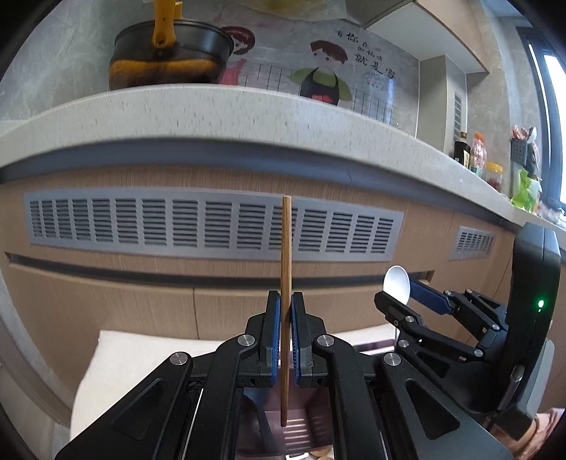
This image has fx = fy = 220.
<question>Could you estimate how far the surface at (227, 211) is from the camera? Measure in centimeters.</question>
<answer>I'd say 22.6 cm.</answer>
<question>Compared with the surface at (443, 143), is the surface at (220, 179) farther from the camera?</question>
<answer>No.</answer>
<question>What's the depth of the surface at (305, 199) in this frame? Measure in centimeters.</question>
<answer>24.2 cm, roughly.</answer>
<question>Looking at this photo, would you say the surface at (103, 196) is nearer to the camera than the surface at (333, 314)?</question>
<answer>Yes.</answer>
